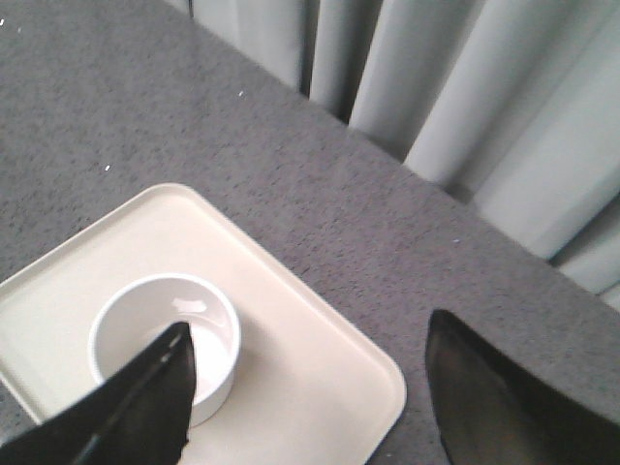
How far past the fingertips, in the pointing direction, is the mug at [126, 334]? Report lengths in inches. 8.5
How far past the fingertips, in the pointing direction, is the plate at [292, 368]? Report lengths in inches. 9.1
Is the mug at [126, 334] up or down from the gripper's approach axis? down
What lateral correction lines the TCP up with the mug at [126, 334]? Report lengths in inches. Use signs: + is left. 5.6
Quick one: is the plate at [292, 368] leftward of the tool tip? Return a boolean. True
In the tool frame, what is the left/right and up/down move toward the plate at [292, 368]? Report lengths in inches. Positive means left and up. [0.7, -7.2]
